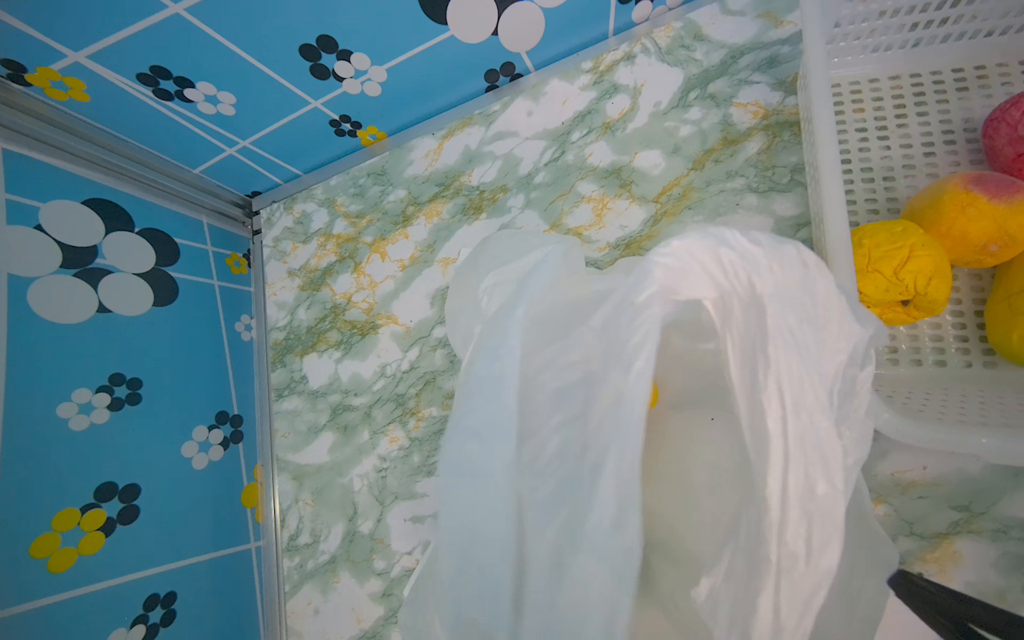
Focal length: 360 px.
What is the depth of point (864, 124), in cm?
33.4
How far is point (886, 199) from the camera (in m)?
0.32
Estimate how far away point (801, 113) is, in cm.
34.2
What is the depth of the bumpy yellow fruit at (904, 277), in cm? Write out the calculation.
Actual size ≈ 7.4 cm
Edges: (896, 220), (911, 323)
Apparent size = √((911 − 896)² + (323 − 220)²) = 104 px
Depth = focal length × actual size / apparent size = 360 × 7.4 / 104 = 25.6 cm
